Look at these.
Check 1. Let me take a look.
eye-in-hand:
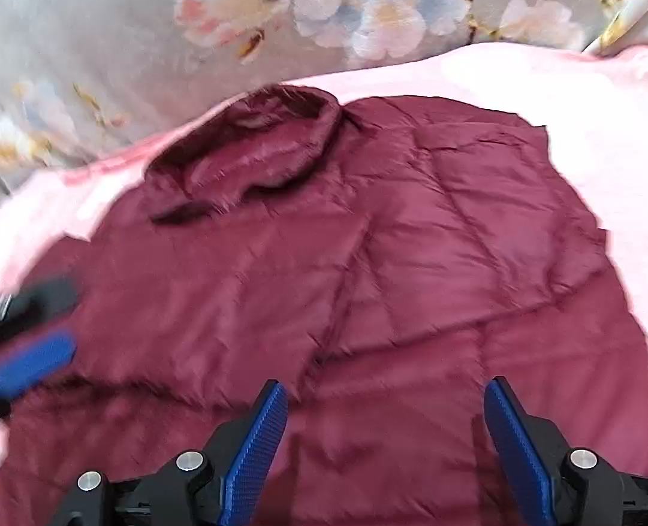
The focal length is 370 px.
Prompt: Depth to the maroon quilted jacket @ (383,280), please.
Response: approximately 20.3 centimeters

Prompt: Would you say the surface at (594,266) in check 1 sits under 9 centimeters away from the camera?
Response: no

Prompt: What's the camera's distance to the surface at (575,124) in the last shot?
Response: approximately 26.4 centimeters

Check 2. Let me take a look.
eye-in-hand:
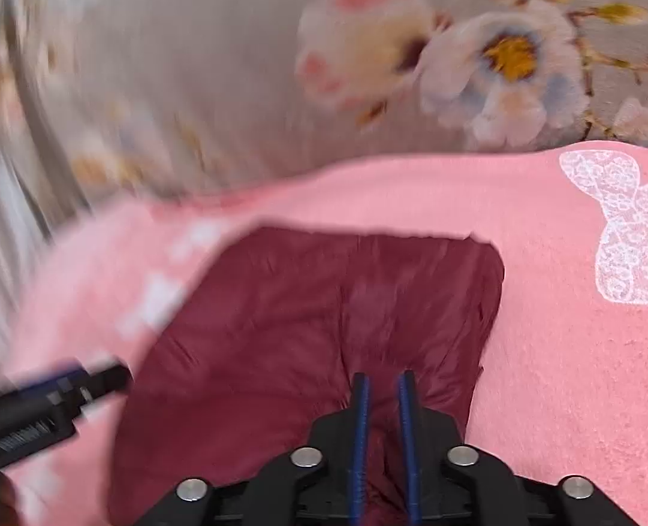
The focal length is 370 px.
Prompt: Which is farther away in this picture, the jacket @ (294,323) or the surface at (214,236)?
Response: the surface at (214,236)

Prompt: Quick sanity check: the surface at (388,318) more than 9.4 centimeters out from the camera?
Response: yes

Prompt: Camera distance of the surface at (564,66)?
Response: approximately 34.1 centimeters

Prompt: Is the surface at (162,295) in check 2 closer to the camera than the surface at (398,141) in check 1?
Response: no

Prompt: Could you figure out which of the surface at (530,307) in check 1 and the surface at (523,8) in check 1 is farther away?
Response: the surface at (523,8) in check 1

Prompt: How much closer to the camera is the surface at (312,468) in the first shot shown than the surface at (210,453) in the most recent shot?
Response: 2.9 centimeters

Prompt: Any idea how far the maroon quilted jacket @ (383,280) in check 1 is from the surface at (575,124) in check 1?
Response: approximately 24.5 centimeters

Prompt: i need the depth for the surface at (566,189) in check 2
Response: approximately 35.8 centimeters

